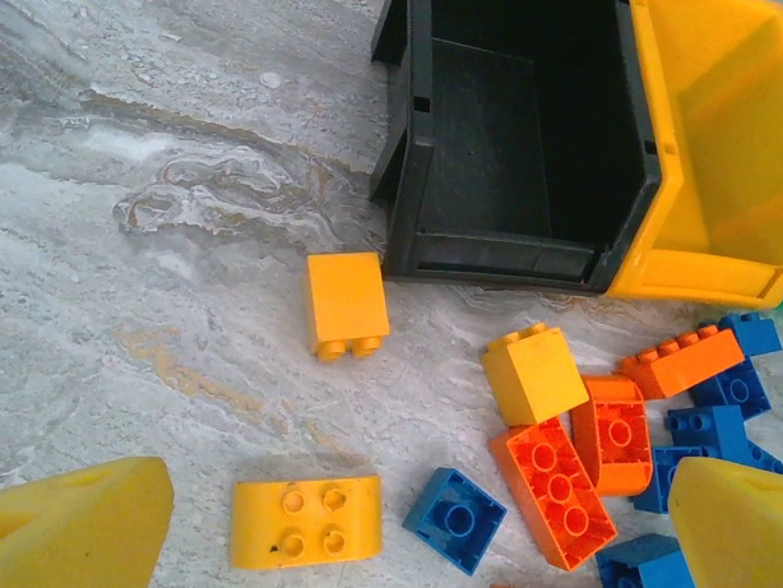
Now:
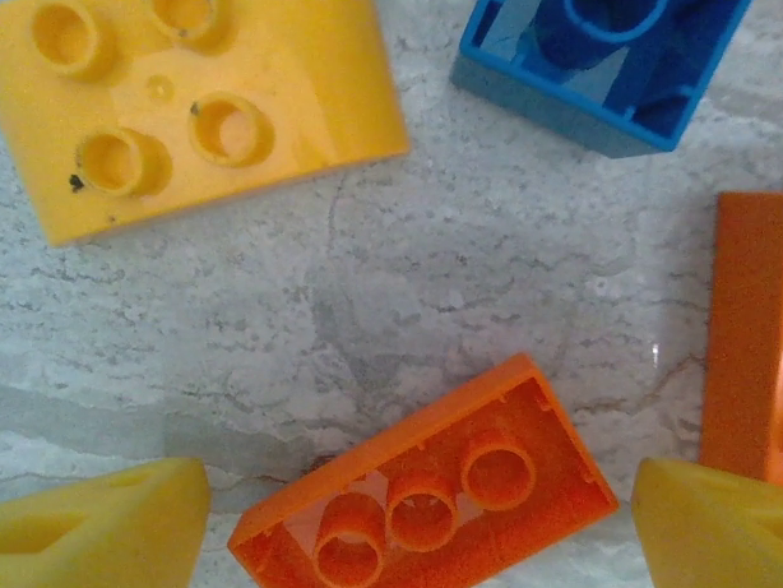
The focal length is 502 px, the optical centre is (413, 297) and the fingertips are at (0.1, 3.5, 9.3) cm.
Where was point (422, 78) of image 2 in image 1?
[390, 519]
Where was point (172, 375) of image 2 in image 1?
out of view
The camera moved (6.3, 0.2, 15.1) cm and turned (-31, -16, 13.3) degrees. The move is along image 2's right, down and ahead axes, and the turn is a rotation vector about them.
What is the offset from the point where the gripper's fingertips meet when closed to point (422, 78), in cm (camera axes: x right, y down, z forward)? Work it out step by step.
Same point in image 1: (390, 519)
Lens distortion: small
Without the rotation = (390, 519) rotated by (31, 16, -13.3) degrees = (550, 220)
Parallax in y = 220 - 78 = 142 px
Pixels from centre = 220 - 297 = -77 px
Depth = (focal length * move down - pixels from centre * move ahead) / parallax = (502 * 0.2 - (-77) * 15.1) / 142 = (100.4 - (-1162.7)) / 142 = 1263.1 / 142 = 8.9 cm
Right of the camera = (x - centre x) * depth / focal length = (422 - 413) * 8.9 / 502 = 0.2 cm
Down from the camera = (y - centre y) * depth / focal length = (78 - 297) * 8.9 / 502 = -3.9 cm
Offset = (right, down, depth) - fingertips = (0.2, -3.9, 8.9) - (0.1, 3.5, 9.3) = (0.1, -7.4, -0.4) cm
Between the fingers? no
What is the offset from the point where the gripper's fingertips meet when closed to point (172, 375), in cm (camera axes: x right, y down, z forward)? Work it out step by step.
Same point in image 1: out of view, so can't triangulate
Depth by eye: about 9.6 cm
Right of the camera = (x - centre x) * depth / focal length = (172 - 413) * 9.6 / 502 = -4.6 cm
Down from the camera = (y - centre y) * depth / focal length = (375 - 297) * 9.6 / 502 = 1.5 cm
Offset = (right, down, depth) - fingertips = (-4.6, 1.5, 9.6) - (0.1, 3.5, 9.3) = (-4.7, -2.0, 0.3) cm
Between the fingers? maybe
